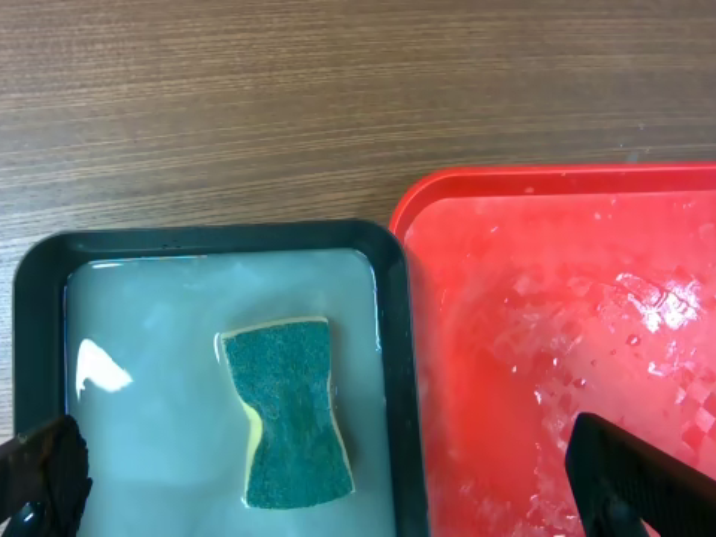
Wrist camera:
How far back from the lens is the spot at pixel (136, 354)? A rough figure will do. Around 25 centimeters.
In terms of depth, which comes first from the camera: the small black-rimmed tray seen at (39, 343) or the spot at pixel (55, 425)? The spot at pixel (55, 425).
What depth would a depth sensor at the camera report for the green-and-yellow sponge seen at (284, 410)? A rough figure will do. Around 24 centimeters.
Depth order question: does the spot at pixel (32, 478) come after the spot at pixel (348, 254) going away from the camera? Answer yes or no. No.
Tell me the distance from the viewpoint to the spot at pixel (597, 331). A rough figure will do. Around 30 centimeters.
What depth does the camera see the spot at pixel (521, 166) at? A rough figure will do. Around 31 centimeters.
From this vantage point, how far off is the spot at pixel (30, 48)? A rough figure will do. Around 27 centimeters.
